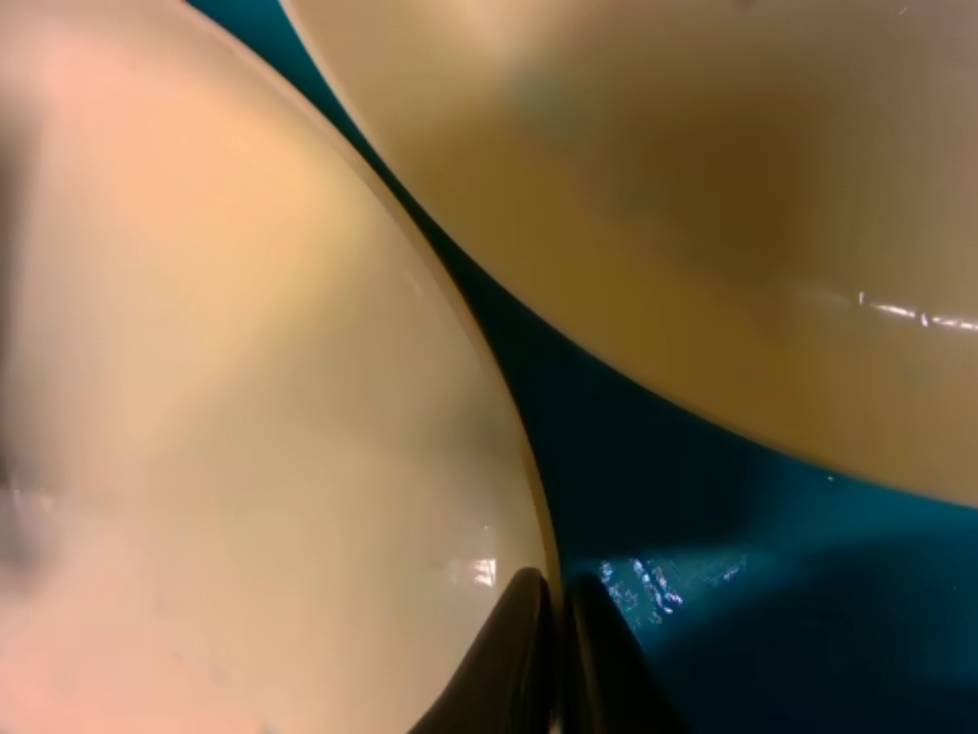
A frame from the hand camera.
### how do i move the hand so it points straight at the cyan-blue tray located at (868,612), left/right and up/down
Right by 48 mm and down by 4 mm.

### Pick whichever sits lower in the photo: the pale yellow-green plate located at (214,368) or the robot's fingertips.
The robot's fingertips.

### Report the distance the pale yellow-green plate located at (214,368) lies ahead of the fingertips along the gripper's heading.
Approx. 27 mm.

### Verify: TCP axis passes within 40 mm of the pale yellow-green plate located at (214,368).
Nope.

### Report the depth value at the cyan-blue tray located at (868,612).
Approx. 99 mm.

